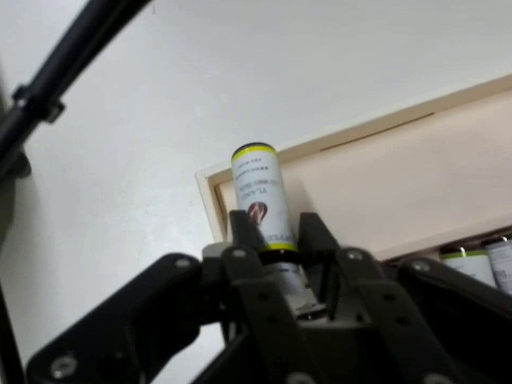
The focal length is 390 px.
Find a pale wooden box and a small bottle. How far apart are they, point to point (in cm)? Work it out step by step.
Pale wooden box: at (422, 177), depth ≈ 26.1 cm
Small bottle: at (462, 256), depth ≈ 23.0 cm
Gap across the image ≈ 4.8 cm
Depth gap = 26.1 − 23.0 = 3.1 cm
Straight-line distance = √(gap across the image² + depth gap²) = √(4.8² + 3.1²) = 5.7 cm
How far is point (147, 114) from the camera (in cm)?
32.0
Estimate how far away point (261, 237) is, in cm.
15.1
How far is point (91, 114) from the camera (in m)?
0.332
